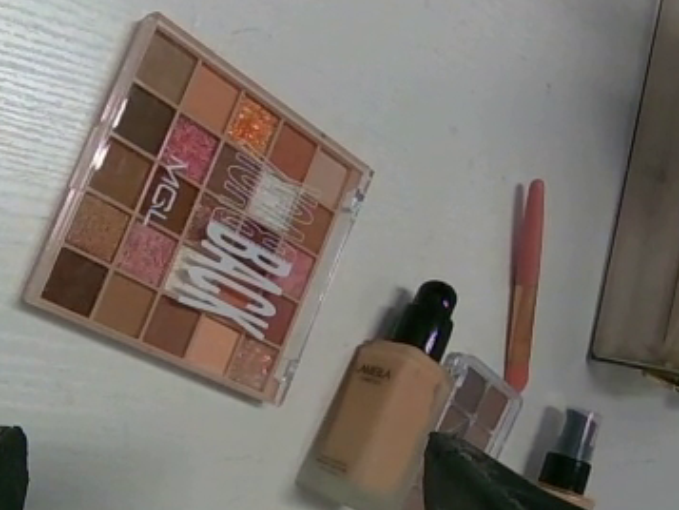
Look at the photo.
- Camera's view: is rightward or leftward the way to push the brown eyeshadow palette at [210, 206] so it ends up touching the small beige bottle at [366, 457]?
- rightward
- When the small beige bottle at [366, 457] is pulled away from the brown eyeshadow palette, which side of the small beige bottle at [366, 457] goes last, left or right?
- left
